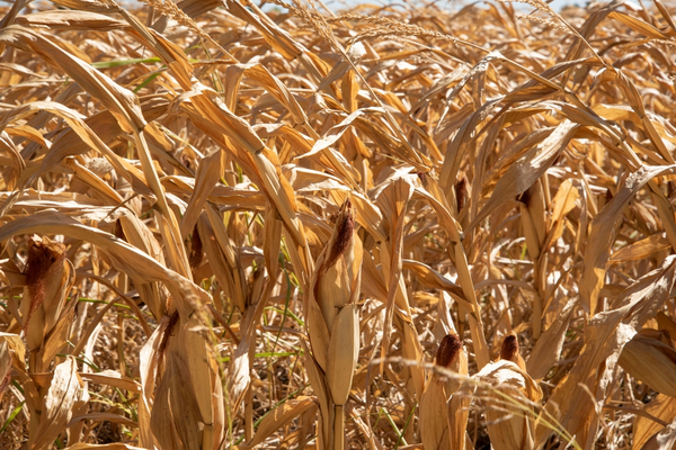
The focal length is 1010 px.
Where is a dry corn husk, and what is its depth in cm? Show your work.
Pixel: (46, 300)
Edge pixels: (41, 371), (49, 239)
Apparent size = √((49 - 41)² + (371 - 239)²) = 132 px
Physical size ≈ 22.0 cm
Depth = focal length · physical size / apparent size = 1010 · 22.0 / 132 = 168.3 cm
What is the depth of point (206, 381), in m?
1.457
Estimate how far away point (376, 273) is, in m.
1.602
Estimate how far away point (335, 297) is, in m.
1.430
